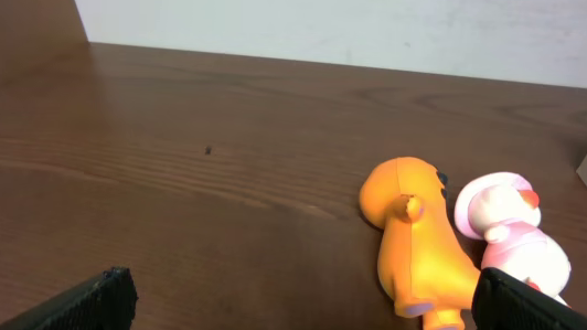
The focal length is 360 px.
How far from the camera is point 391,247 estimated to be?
0.808 feet

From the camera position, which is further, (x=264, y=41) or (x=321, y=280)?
(x=264, y=41)

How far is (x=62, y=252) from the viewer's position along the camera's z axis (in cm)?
29.5

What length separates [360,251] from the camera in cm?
29.7

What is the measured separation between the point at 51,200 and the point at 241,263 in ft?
0.663

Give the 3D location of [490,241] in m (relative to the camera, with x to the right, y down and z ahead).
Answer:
(0.143, 0.055, 0.257)

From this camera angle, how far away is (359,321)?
249 millimetres

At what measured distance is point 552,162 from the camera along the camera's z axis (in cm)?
39.2

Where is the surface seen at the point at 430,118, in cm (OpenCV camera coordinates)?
(18.0, -6.1, 46.6)

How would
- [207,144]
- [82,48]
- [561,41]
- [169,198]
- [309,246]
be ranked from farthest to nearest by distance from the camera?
[82,48], [561,41], [207,144], [169,198], [309,246]

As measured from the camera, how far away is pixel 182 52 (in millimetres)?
644

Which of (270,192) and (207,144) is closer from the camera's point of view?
(270,192)

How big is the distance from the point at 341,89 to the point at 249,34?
0.198m

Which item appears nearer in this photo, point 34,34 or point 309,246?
point 309,246

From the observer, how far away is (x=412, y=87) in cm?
53.6

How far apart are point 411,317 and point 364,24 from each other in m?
0.456

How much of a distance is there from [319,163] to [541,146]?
10.57 inches

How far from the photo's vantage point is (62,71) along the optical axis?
1.889 ft

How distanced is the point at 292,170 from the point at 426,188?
0.495ft

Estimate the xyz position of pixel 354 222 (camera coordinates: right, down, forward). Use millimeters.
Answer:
(55, 51, 322)

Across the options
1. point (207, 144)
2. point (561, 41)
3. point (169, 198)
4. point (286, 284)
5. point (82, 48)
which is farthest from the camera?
point (82, 48)

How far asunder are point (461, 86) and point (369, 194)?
34.4cm

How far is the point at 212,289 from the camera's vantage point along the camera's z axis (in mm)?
268
